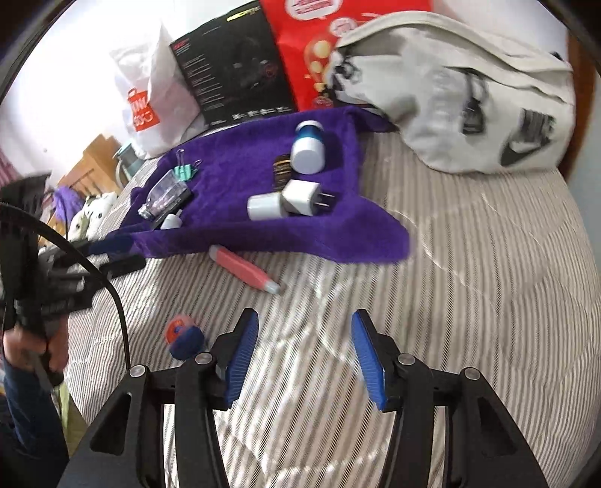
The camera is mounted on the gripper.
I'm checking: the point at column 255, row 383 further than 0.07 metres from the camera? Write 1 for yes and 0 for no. 1
